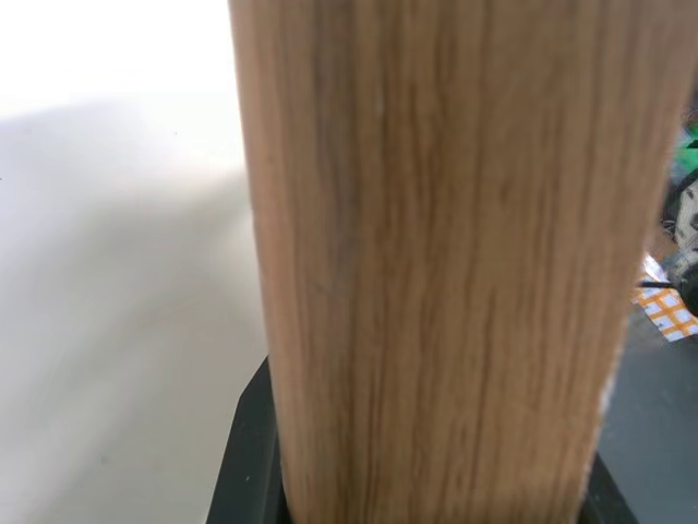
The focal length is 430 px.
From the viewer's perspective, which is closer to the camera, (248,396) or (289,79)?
(289,79)

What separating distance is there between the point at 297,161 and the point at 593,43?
3.4 cm

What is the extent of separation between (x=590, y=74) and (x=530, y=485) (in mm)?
52

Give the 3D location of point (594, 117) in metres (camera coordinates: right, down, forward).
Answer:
(0.027, -0.016, 0.047)

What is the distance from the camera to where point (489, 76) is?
0.150ft

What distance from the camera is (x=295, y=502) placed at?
2.36 inches

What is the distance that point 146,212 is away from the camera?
0.626 ft

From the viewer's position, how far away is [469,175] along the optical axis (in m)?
0.05

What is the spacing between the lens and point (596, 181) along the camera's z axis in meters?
0.05

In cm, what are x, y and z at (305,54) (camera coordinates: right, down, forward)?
(-0.5, -2.2, 4.6)

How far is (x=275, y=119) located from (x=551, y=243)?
0.04m

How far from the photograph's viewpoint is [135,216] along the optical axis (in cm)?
18.8

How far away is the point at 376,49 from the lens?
4.5cm

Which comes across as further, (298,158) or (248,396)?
(248,396)

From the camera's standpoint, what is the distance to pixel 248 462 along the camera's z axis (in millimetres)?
63

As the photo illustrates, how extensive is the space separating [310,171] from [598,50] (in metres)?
0.03

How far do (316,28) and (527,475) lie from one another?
6.2cm

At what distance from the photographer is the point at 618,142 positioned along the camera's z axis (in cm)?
4.8

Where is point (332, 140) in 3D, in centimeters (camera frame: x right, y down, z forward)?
(-0.2, -1.4, 4.9)
